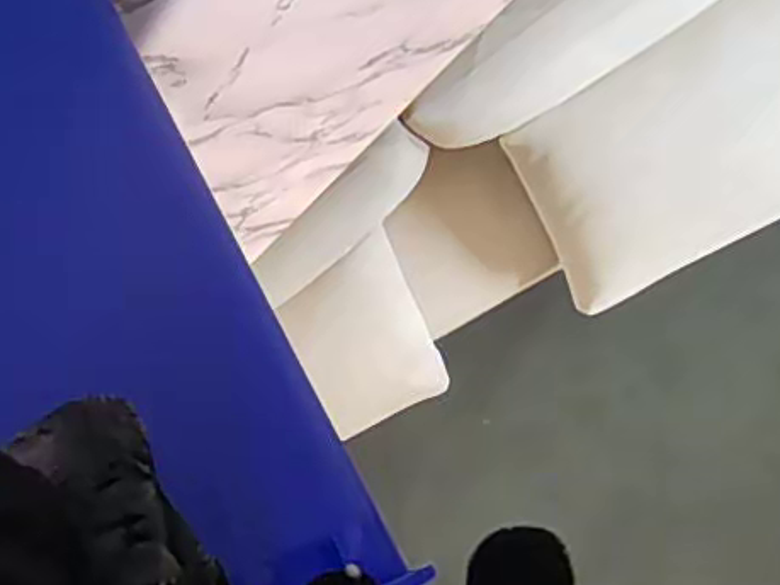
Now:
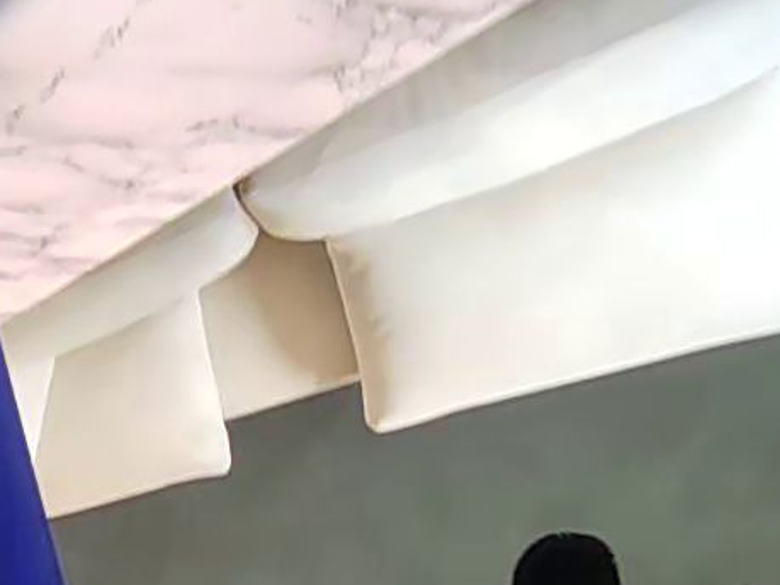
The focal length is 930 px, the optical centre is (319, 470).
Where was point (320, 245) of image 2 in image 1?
[493, 145]
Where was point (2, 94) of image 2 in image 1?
[198, 85]
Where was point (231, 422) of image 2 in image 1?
[442, 341]
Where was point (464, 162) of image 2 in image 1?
[628, 19]
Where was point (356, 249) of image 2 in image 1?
[531, 139]
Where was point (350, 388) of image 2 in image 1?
[553, 279]
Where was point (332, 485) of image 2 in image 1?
[555, 378]
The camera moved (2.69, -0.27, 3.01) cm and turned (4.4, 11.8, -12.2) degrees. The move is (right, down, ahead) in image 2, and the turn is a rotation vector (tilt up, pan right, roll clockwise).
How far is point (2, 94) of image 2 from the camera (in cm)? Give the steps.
In image 1: (198, 85)
Lens distortion: small
Without the rotation = (198, 85) rotated by (-4.4, -11.8, 12.2) degrees = (83, 115)
Shift in x = 83 - 2 = 81 px
Pixels from centre = 83 - 319 = -236 px
Depth = (focal length * move right - pixels from centre * move ahead) / shift = (930 * 2.69 - (-236) * 3.01) / 81 = (2501.7 - (-710.36)) / 81 = 3212.06 / 81 = 39.7 cm
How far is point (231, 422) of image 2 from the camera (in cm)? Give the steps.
In image 1: (442, 341)
Lens distortion: small
Without the rotation = (442, 341) rotated by (-4.4, -11.8, 12.2) degrees = (267, 422)
Shift in x = 267 - 231 = 36 px
Pixels from centre = 267 - 319 = -52 px
Depth = (focal length * move right - pixels from centre * move ahead) / shift = (930 * 2.69 - (-52) * 3.01) / 36 = (2501.7 - (-156.52)) / 36 = 2658.22 / 36 = 73.8 cm
